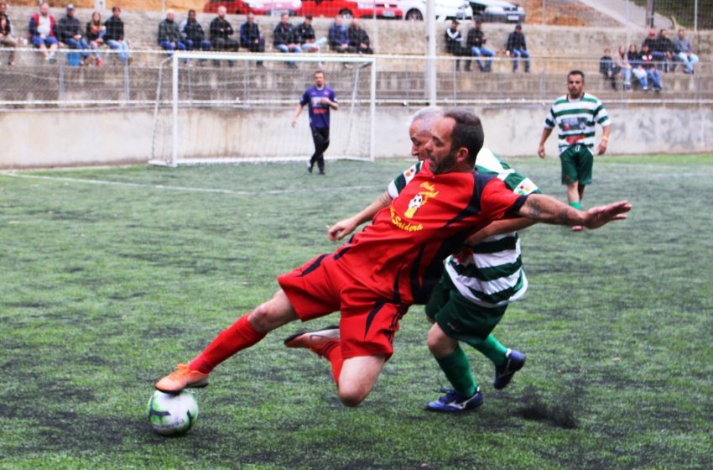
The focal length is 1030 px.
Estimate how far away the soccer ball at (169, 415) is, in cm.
410.2
